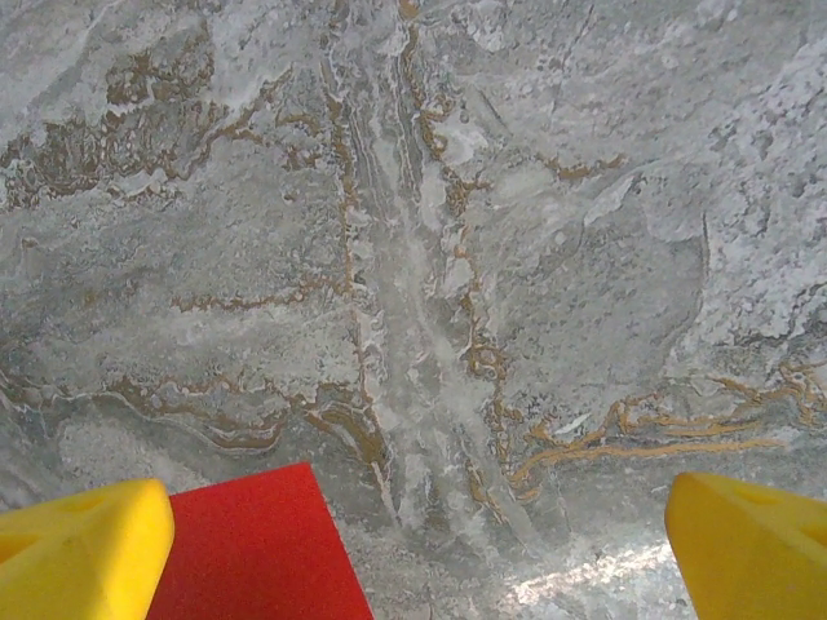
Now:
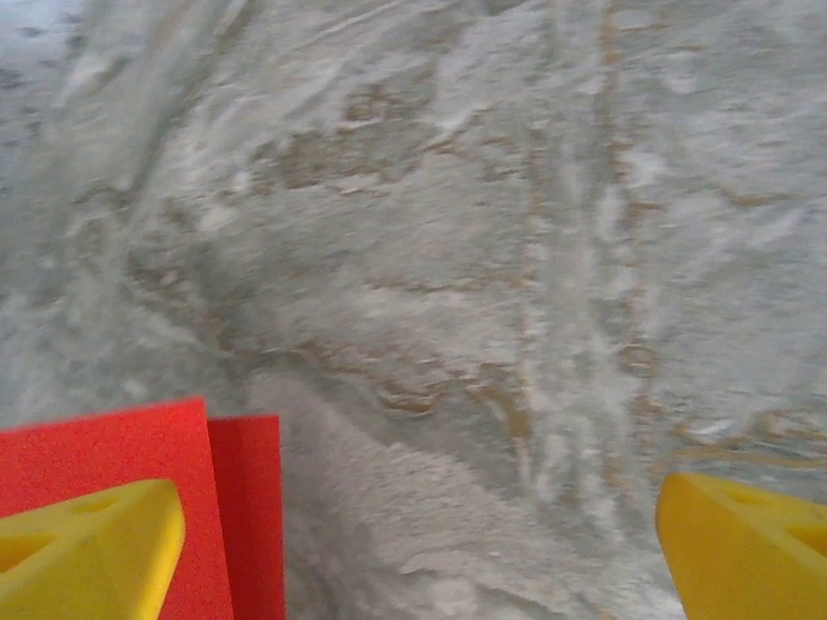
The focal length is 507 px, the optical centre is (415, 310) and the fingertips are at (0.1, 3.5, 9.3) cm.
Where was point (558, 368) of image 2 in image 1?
[404, 380]
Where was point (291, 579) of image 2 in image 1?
out of view
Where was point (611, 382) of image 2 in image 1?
[462, 390]
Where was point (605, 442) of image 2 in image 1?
[464, 455]
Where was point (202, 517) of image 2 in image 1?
out of view
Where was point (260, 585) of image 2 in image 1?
out of view
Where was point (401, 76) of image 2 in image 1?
[167, 44]
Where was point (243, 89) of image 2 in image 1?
out of view
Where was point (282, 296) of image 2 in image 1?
[77, 330]
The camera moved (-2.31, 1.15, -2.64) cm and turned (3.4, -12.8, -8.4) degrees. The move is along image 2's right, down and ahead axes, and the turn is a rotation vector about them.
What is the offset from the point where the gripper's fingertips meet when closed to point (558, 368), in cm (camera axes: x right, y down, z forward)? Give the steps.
Match in image 1: (404, 380)
Lens distortion: small
Corrected for the turn = (404, 380) rotated by (-3.4, 12.8, 8.4) degrees = (506, 419)
Shift in x = 506 - 558 = -52 px
Pixels from centre = 506 - 415 = 91 px
Depth = (focal length * move right - pixels from centre * move ahead) / shift = (507 * (-2.31) - 91 * (-2.64)) / (-52) = (-1171.17 - (-240.24)) / (-52) = -930.93 / (-52) = 17.9 cm
Right of the camera = (x - centre x) * depth / focal length = (558 - 415) * 17.9 / 507 = 5.0 cm
Down from the camera = (y - centre y) * depth / focal length = (368 - 310) * 17.9 / 507 = 2.0 cm
Offset = (right, down, depth) - fingertips = (5.0, 2.0, 17.9) - (0.1, 3.5, 9.3) = (4.9, -1.5, 8.6) cm
Between the fingers? no
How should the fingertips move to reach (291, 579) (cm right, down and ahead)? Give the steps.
Match in image 1: out of view, so can't triangulate
Depth ~ 26.8 cm
Right of the camera ~ -6.6 cm
Down from the camera ~ 14.4 cm
Offset = (right, down, depth) - fingertips = (-6.6, 14.4, 26.8) - (0.1, 3.5, 9.3) = (-6.7, 10.9, 17.5) cm
Between the fingers? no
